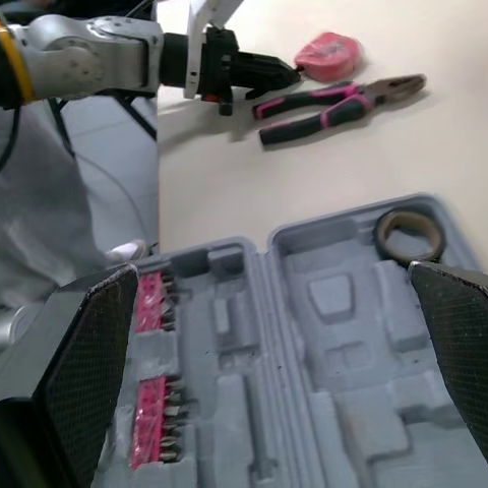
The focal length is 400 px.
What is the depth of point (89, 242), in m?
0.933
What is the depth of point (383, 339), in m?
0.231
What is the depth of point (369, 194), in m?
0.304
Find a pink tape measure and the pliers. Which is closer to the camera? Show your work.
Pink tape measure: pixel (330, 58), depth ≈ 39.4 cm
Pliers: pixel (351, 99), depth ≈ 34.9 cm
Depths: 34.9 < 39.4
Closer to the camera: pliers
